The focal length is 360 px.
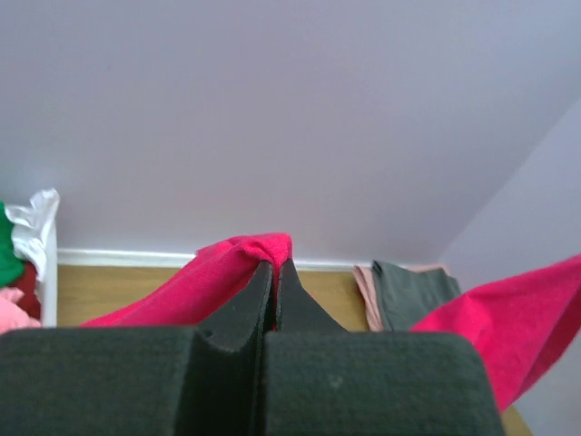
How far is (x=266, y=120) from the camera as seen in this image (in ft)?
1.885

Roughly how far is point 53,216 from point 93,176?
0.085m

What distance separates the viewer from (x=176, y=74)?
490 mm

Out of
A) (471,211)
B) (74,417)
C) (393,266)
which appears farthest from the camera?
(471,211)

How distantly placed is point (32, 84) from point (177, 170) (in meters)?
0.222

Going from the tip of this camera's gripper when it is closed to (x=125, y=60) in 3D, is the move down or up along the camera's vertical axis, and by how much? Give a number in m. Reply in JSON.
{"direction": "up", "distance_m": 0.231}

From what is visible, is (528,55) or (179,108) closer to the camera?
(179,108)

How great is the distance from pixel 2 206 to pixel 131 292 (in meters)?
0.237

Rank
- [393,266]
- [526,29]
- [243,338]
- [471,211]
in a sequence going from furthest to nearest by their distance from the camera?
[471,211] → [393,266] → [526,29] → [243,338]

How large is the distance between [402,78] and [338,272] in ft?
1.531

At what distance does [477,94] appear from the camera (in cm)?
64.5

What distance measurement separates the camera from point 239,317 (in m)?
0.086

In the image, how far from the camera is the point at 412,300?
79.8cm

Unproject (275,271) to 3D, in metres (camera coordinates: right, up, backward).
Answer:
(-0.006, -0.018, -0.130)

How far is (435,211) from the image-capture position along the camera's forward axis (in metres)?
0.858

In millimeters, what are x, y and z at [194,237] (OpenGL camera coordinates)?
(-198, -31, -719)

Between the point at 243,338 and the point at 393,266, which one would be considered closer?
the point at 243,338

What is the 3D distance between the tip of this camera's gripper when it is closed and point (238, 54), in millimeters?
432

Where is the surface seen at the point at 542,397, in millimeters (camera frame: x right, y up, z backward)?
(519, -364, -731)

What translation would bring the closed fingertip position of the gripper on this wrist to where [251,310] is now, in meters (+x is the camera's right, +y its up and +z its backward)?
(-0.004, -0.004, 0.058)

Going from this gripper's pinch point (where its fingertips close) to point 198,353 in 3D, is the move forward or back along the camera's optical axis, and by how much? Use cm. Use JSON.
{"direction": "back", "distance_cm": 11.0}

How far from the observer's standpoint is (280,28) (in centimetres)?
48.3

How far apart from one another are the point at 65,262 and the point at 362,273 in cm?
59.8

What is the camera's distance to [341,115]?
0.606m

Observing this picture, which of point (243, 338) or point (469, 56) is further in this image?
point (469, 56)

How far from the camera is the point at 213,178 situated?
629 millimetres

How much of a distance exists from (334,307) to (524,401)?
448 millimetres
